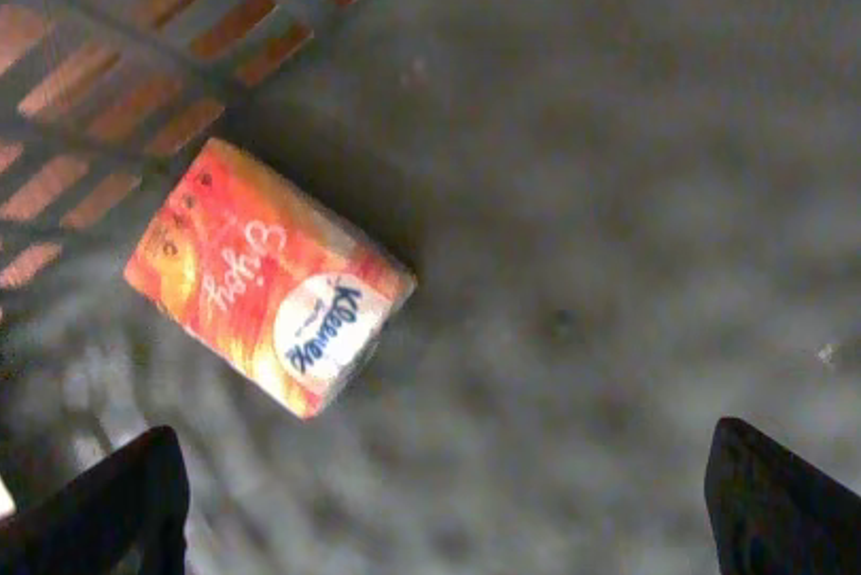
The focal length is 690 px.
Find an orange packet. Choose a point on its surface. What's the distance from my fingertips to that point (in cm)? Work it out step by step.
Where the fingertips would meet: pixel (445, 462), depth ≈ 9.5 cm
Orange packet: pixel (259, 270), depth ≈ 19.9 cm
Forward = object depth − fingertip depth = 19.9 − 9.5 = 10.4 cm
Right of the fingertips ≈ -5.5 cm
Down from the fingertips ≈ -1.9 cm
Straight-line distance = √(forward² + right² + down²) = √(10.4² + (-5.5)² + (-1.9)²) = 11.9 cm
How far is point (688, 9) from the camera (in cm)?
20.8
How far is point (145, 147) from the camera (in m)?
0.208
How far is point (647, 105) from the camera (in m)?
0.209
